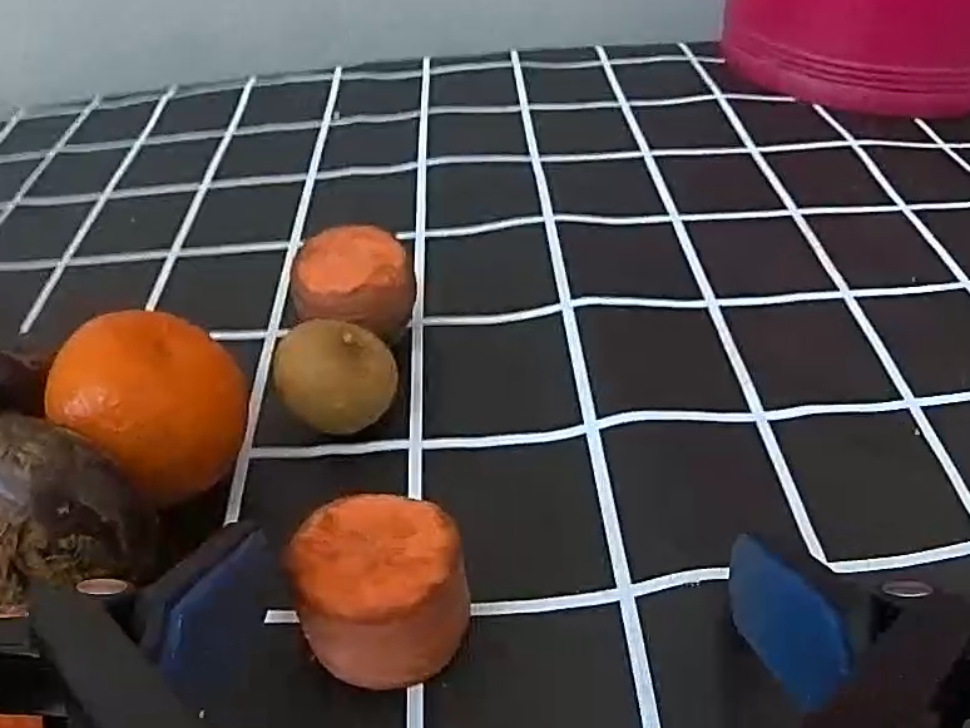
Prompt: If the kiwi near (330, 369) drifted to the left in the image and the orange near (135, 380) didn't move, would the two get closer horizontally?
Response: yes

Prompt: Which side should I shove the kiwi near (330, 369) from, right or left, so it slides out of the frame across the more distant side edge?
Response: left

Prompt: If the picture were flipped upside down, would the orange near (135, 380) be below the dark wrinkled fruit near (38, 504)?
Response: yes

